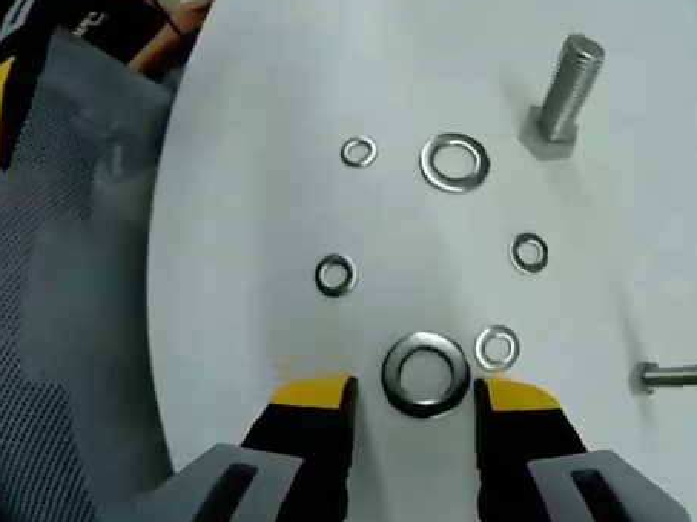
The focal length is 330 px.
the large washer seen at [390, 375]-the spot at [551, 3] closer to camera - the large washer seen at [390, 375]
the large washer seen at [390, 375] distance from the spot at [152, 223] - 16.8 cm
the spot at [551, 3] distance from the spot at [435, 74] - 17.6 cm
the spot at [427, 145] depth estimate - 15.6 cm
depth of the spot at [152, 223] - 18.2 cm
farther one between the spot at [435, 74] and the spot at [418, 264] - the spot at [435, 74]
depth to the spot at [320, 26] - 21.2 cm
